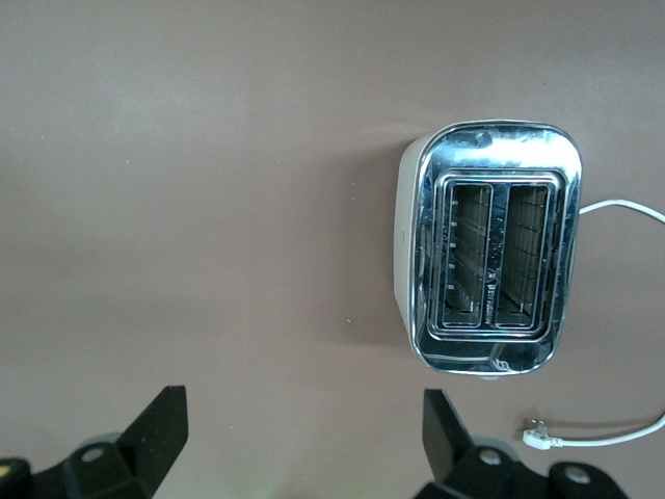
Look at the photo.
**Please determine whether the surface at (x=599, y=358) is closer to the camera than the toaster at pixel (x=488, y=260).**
no

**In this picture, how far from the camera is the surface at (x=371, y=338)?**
59.3 centimetres

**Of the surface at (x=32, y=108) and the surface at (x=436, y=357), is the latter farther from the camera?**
no

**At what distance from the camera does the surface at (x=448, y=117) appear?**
53.0 centimetres

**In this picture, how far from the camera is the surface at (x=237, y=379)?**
61.3 centimetres

